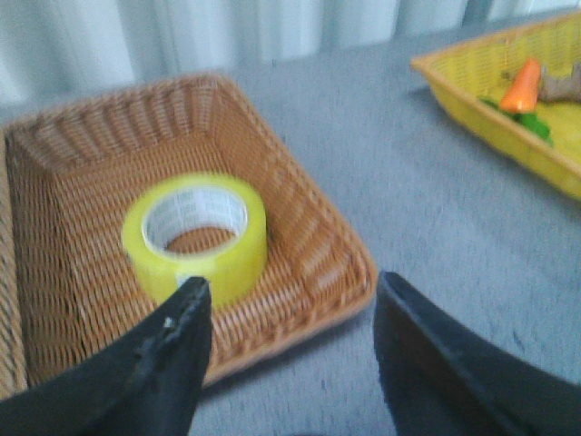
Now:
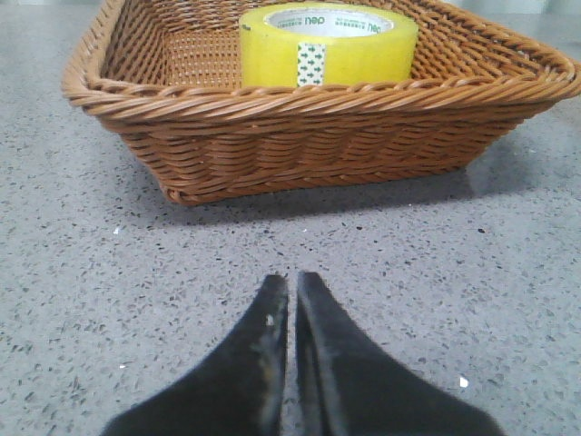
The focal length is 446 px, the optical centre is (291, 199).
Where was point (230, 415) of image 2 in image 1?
on the gripper
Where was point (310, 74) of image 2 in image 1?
hidden
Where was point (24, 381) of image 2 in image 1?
out of view
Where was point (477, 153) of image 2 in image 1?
hidden
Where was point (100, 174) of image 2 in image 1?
hidden
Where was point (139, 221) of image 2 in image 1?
out of view
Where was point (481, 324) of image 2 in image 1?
out of view
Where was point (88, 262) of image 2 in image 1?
out of view
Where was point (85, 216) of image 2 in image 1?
out of view
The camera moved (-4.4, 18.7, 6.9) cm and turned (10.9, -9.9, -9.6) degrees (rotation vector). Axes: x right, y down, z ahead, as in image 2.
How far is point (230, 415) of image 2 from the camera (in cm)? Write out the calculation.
Same point in image 1: it moves with the camera, so can't triangulate
Depth by eye: about 5.3 cm
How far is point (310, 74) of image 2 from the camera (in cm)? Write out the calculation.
Same point in image 1: hidden, so can't triangulate
Depth by eye: about 24.9 cm
